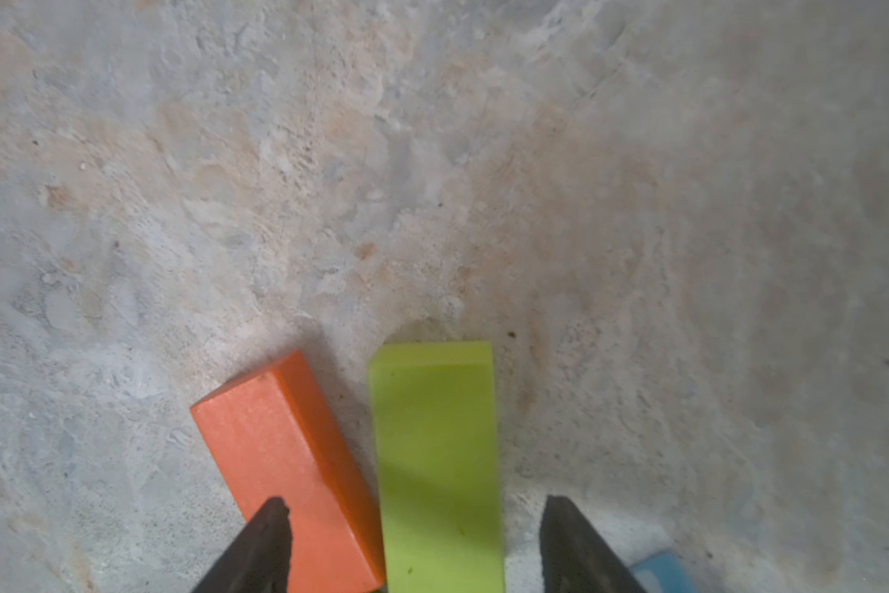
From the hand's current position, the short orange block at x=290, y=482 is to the left.
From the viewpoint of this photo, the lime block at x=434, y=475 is 11 cm away.
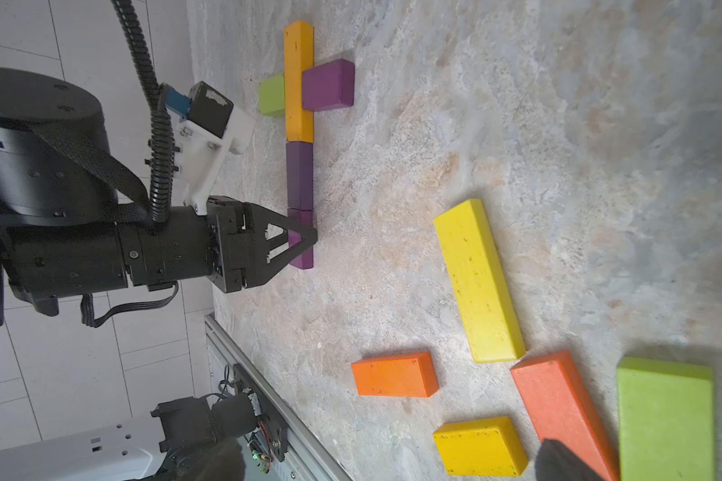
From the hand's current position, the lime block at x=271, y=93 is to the left.
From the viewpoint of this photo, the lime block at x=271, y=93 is 32 cm away.
